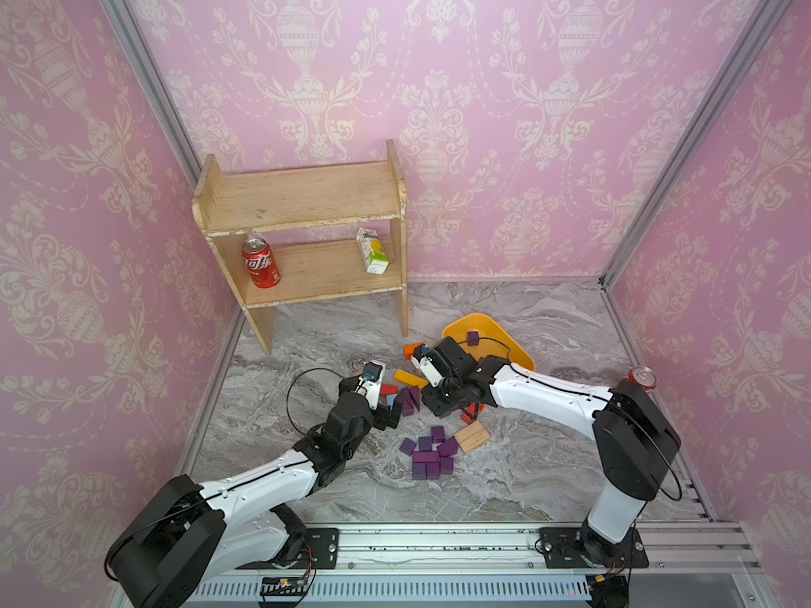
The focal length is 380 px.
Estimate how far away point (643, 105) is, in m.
0.839
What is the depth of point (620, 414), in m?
0.469
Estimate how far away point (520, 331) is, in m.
1.104
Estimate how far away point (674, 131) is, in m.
0.886
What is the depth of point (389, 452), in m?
0.880
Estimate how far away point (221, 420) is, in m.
0.931
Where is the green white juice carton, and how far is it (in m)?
(372, 250), 0.924 m
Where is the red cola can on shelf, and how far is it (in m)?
(257, 257), 0.840 m
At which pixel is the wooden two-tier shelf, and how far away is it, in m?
(310, 271), 0.959 m
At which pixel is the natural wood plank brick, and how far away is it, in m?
(470, 438), 0.883 m
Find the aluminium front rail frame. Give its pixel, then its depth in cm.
(379, 567), 74.1 cm
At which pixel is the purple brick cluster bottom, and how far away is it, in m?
(432, 459), 0.856 m
